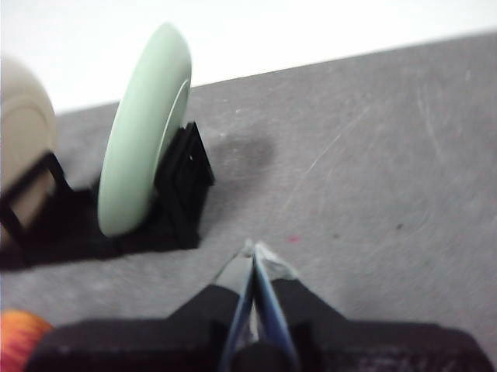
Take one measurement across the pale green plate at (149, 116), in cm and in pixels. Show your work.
Physical size ≈ 18.2 cm
Opposite edges: (105, 235), (179, 35)
Size in the image = √((179 - 105)² + (235 - 35)²) = 213 px
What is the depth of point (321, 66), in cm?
69.1
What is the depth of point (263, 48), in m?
0.718
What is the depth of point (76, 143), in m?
0.630
